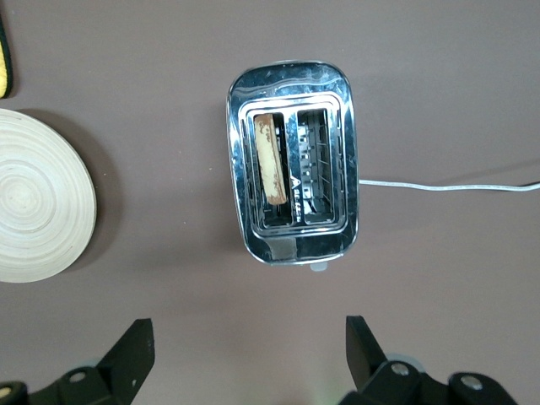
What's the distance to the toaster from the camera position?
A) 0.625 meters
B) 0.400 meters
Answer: B)
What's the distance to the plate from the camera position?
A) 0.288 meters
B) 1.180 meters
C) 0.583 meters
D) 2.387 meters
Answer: C)
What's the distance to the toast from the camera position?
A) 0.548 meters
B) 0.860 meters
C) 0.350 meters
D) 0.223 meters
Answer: C)
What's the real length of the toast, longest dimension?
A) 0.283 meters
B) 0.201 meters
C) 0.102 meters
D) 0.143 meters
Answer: C)
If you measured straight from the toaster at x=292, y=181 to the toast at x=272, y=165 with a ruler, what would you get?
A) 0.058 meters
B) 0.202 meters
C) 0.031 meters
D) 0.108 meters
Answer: A)
